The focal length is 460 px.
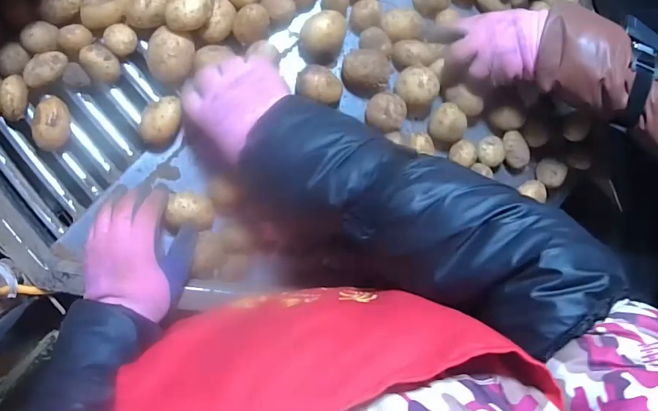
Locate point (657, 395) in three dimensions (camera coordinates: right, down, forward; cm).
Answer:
(15.8, 8.9, 15.9)

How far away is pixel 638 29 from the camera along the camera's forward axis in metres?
0.398

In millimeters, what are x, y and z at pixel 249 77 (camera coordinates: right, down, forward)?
(-69, -113, 387)

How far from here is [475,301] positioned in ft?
0.902

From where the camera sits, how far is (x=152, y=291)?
1.301 ft

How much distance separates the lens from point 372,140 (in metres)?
0.344

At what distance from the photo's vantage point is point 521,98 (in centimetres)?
53.4

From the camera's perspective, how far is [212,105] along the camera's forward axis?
0.393 meters

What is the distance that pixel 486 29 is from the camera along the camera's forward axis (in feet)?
1.528

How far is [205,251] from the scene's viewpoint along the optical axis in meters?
0.478

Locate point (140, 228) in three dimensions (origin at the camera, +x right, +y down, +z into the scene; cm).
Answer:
(-18.0, 2.3, 40.9)

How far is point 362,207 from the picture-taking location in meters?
0.348
